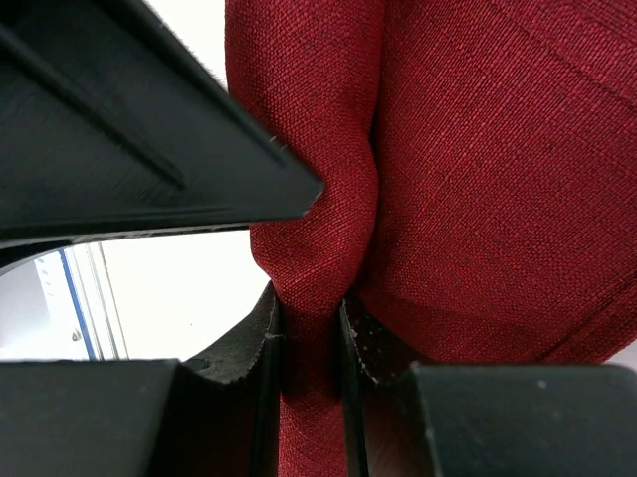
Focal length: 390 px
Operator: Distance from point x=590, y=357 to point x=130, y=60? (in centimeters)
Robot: It comes to 13.8 centimeters.
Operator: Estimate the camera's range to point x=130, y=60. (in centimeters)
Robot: It's about 8.2 centimeters away.
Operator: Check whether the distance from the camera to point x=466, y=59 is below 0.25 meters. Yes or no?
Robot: yes
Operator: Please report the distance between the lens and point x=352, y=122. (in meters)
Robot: 0.113 meters.
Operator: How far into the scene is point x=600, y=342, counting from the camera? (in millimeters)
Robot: Its depth is about 104 millimeters.
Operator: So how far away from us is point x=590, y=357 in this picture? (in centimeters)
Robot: The camera is 10.7 centimeters from point x=590, y=357.
